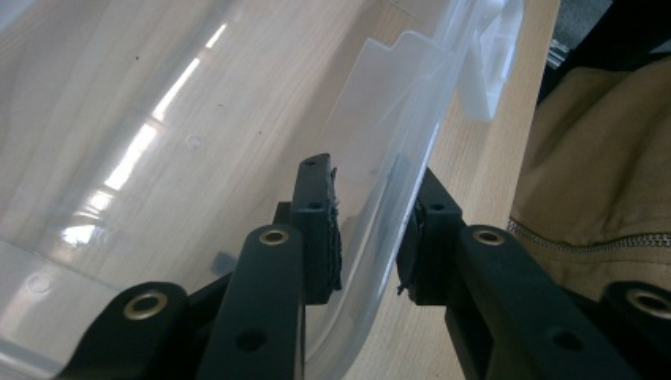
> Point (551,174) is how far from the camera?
I'd estimate 24.3 cm.
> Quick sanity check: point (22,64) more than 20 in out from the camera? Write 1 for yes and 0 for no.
0
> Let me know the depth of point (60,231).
Point (60,231) sits about 14.2 cm away.
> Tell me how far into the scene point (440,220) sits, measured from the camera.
Approximately 7.6 cm.
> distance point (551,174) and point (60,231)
I'd say 28.8 cm.
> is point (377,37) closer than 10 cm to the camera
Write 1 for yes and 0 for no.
0
